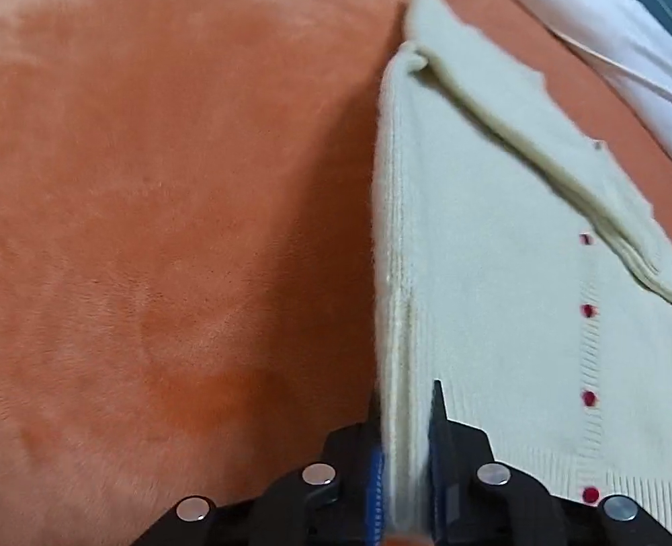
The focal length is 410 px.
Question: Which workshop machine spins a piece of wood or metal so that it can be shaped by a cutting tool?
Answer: A lathe

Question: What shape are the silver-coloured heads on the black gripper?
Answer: They are round, flat discs.

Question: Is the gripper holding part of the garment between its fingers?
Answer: Yes, its edge

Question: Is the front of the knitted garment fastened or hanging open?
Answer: Fastened

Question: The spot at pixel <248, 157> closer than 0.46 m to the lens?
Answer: yes

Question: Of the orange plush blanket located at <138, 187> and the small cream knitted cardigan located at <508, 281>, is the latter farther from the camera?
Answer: yes

